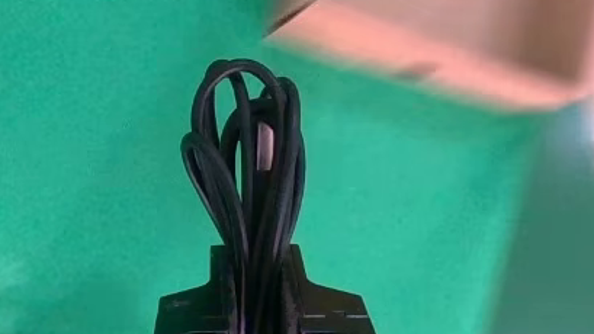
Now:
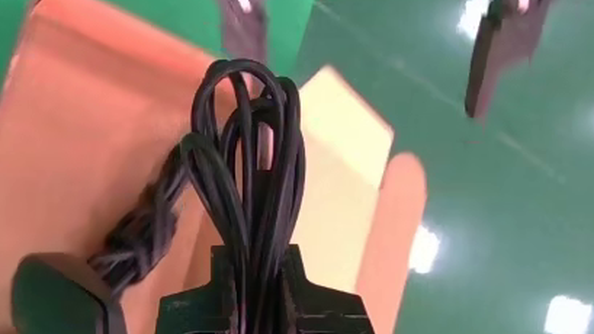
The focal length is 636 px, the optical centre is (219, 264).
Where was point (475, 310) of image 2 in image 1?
out of view
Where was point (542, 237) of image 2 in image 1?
out of view
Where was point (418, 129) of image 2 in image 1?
out of view
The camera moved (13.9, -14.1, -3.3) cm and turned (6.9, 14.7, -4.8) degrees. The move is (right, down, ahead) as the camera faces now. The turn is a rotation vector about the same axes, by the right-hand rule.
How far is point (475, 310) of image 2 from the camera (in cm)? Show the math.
In image 1: out of view, so can't triangulate
Depth by eye ≈ 66.7 cm
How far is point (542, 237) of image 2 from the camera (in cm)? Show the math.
In image 1: out of view, so can't triangulate
Depth by eye ≈ 72.3 cm
